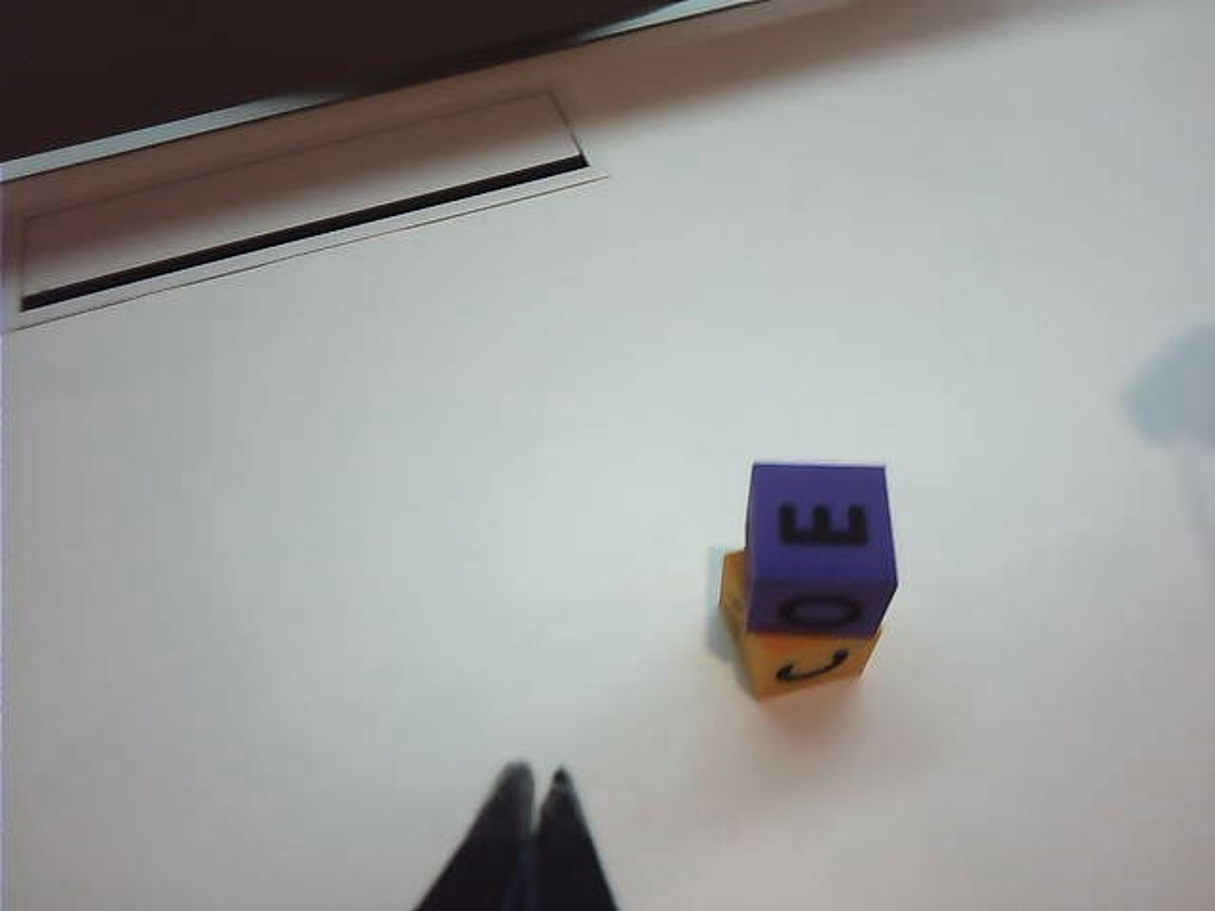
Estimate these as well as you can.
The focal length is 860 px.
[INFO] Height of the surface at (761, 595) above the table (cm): 9
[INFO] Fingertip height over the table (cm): 28
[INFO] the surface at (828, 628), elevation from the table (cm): 6
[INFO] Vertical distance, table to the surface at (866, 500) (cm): 10
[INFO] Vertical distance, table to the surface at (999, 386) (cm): 0
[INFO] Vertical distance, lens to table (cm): 38
